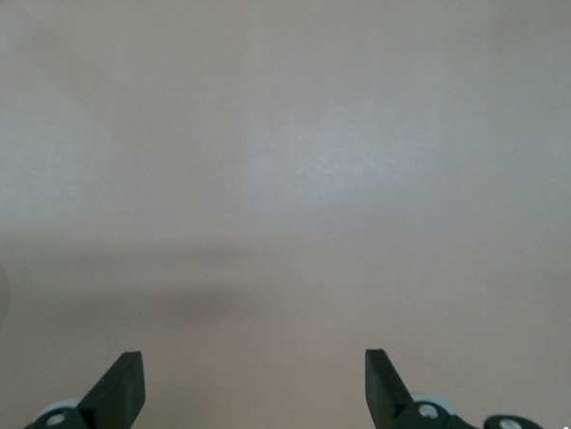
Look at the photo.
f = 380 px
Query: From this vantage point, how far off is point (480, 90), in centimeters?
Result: 62.7 centimeters
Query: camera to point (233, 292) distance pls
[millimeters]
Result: 642 millimeters
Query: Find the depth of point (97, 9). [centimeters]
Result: 60.3 centimeters
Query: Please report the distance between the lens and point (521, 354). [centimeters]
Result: 66.1 centimeters
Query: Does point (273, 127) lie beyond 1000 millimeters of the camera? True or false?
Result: false
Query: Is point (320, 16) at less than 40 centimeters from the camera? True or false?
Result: false
